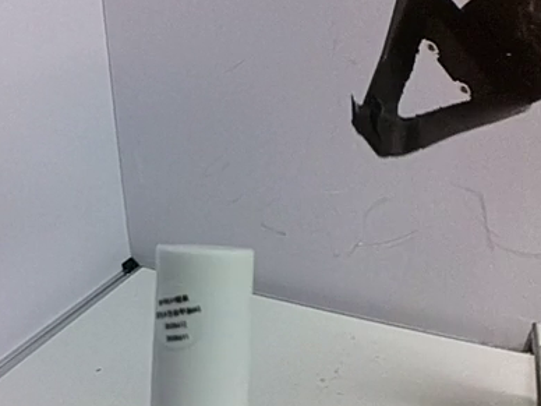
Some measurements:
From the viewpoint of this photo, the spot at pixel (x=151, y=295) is 78.7cm away.
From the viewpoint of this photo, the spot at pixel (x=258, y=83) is 69.8cm away.
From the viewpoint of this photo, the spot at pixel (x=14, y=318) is 64.1cm away.
